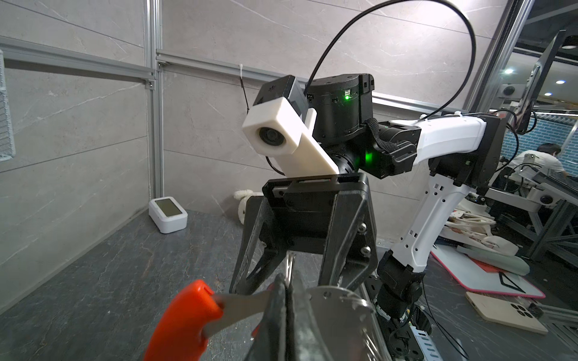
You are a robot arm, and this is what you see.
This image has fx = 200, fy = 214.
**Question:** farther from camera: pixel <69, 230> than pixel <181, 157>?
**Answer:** No.

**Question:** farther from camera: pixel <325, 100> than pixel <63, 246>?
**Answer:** No.

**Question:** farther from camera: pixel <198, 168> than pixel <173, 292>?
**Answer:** Yes.

